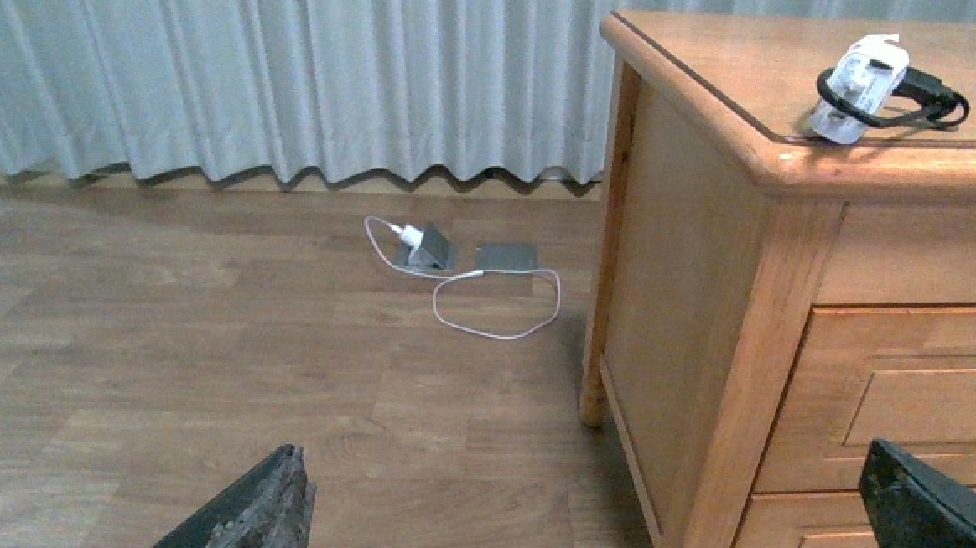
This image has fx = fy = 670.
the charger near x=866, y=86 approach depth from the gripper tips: 22.1 centimeters
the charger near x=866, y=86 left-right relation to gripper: Right
